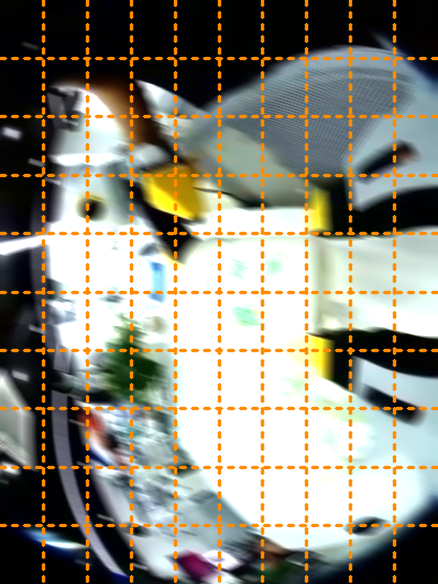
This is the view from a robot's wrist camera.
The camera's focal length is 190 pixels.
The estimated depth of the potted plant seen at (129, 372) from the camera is 620 mm.
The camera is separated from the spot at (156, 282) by 781 mm.
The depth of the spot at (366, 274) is 189 mm.
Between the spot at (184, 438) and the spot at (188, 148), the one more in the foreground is the spot at (188, 148).
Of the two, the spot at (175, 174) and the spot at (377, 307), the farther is the spot at (377, 307).
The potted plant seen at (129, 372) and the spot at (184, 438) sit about 523 mm from each other.
